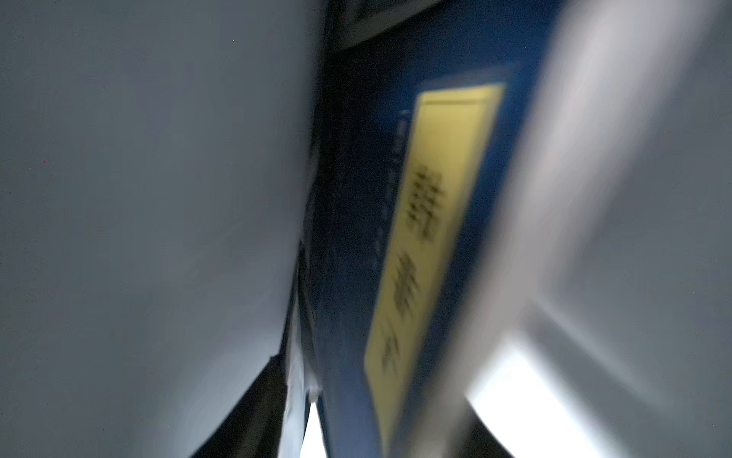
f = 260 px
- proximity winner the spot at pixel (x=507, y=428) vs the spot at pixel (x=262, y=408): the spot at pixel (x=262, y=408)
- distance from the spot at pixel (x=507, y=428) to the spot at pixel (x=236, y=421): 14 cm
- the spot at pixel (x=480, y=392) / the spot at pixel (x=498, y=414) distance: 1 cm
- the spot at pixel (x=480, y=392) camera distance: 14 cm
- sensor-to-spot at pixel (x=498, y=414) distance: 14 cm
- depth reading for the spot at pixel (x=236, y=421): 6 cm
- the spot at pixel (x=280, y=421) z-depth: 8 cm
